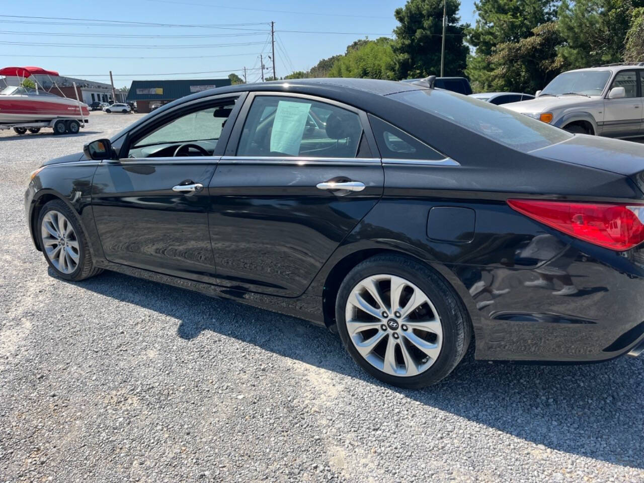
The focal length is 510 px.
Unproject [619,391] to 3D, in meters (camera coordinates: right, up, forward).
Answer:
(1.53, -0.78, 2.65)

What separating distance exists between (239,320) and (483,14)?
35.7 meters

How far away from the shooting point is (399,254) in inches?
102

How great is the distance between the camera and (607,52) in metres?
22.8

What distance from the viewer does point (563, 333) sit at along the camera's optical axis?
89.3 inches

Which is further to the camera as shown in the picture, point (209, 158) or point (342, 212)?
point (209, 158)

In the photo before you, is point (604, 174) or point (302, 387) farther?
point (302, 387)

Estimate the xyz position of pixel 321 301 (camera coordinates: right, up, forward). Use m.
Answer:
(0.00, -0.34, 2.93)

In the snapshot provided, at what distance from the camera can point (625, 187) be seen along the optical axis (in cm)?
214

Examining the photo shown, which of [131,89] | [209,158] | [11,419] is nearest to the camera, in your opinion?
[11,419]

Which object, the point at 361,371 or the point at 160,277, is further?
the point at 160,277

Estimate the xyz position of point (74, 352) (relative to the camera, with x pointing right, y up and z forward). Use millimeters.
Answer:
(-1565, -704, 3240)

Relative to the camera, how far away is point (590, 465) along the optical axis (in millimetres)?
2146

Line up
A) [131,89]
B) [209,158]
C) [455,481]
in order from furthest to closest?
[131,89]
[209,158]
[455,481]

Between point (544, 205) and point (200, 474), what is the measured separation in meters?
1.87

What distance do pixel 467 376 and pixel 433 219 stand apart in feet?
3.27

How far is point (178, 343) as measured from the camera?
331 cm

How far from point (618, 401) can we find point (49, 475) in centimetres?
270

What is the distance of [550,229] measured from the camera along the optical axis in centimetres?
218

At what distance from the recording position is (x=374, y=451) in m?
2.30

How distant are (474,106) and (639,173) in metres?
1.20

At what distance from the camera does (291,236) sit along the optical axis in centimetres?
290

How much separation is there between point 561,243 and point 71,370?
2.75m
